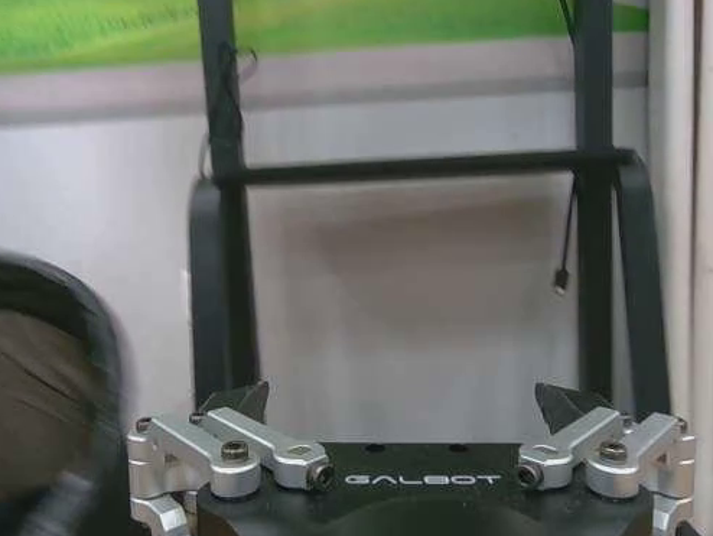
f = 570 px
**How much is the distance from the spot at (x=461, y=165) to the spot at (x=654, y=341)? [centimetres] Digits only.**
31.1

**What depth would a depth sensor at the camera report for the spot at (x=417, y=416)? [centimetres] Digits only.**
97.0

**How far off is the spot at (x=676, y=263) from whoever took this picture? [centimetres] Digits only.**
76.8

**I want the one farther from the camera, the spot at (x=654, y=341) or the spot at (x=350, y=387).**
spot at (x=350, y=387)

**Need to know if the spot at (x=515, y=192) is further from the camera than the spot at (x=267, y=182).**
Yes

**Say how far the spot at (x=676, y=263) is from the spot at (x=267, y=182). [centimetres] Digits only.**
56.6

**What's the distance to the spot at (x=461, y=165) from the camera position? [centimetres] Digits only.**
62.2

